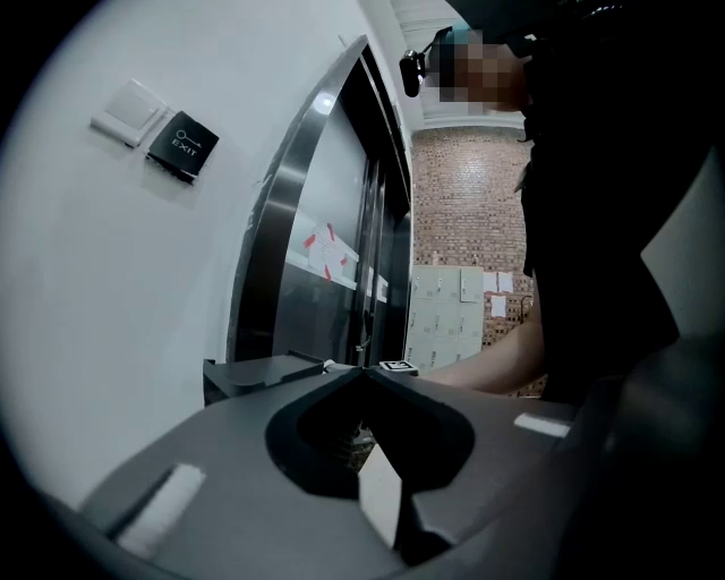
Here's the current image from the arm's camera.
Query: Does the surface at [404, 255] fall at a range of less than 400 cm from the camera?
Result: Yes
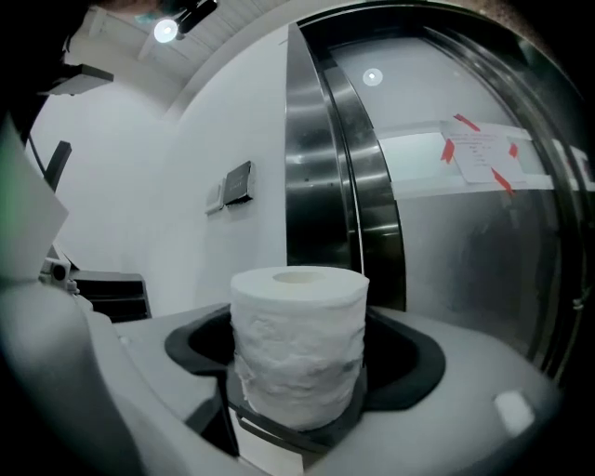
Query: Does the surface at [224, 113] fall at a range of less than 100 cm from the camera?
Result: Yes
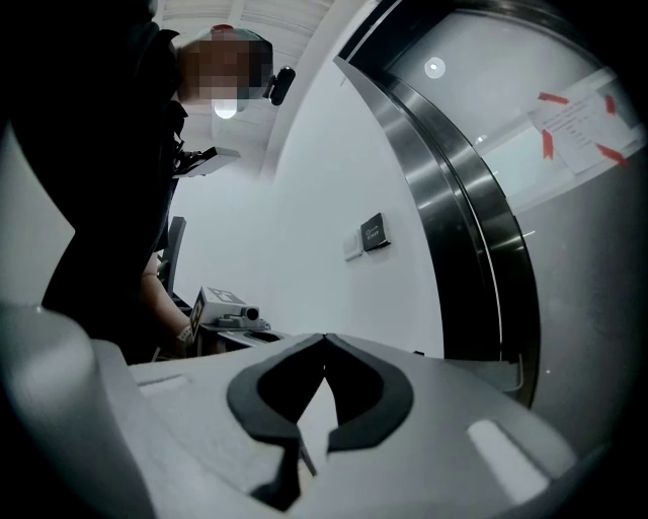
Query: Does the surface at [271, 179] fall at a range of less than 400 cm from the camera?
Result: Yes
